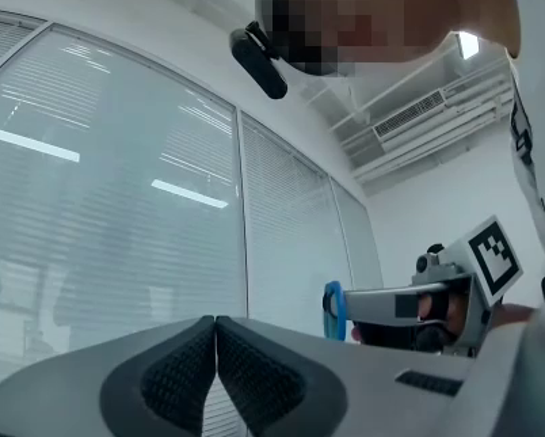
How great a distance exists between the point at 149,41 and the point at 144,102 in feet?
1.661

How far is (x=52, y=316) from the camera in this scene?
0.248 metres

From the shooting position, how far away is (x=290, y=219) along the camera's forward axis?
3.564ft

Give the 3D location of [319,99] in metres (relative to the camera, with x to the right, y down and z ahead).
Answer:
(0.602, -1.367, 2.277)

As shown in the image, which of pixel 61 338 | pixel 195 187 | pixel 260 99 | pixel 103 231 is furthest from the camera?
pixel 260 99

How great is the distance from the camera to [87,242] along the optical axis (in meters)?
0.360

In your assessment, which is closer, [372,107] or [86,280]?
[86,280]

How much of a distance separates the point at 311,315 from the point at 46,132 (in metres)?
1.254

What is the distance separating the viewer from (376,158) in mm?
2634

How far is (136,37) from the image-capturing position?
0.666 m

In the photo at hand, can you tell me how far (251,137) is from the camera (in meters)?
1.087

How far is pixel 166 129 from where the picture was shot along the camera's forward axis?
0.659m

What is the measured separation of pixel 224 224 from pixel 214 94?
0.731 meters

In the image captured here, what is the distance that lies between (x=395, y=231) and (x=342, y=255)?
133.4 centimetres

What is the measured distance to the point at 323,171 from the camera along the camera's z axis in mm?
1730

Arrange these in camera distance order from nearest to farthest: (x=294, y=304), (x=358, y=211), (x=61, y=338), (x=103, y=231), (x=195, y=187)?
(x=61, y=338), (x=103, y=231), (x=195, y=187), (x=294, y=304), (x=358, y=211)

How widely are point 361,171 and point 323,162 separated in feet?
3.236

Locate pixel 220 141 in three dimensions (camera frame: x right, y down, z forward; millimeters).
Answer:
(-223, -350, 872)

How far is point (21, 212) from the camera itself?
24.0cm

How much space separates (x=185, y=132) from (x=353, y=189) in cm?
203.0

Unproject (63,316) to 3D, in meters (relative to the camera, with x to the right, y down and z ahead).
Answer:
(-0.438, 0.227, 0.267)

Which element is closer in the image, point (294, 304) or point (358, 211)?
point (294, 304)

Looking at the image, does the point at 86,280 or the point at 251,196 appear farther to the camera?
the point at 251,196
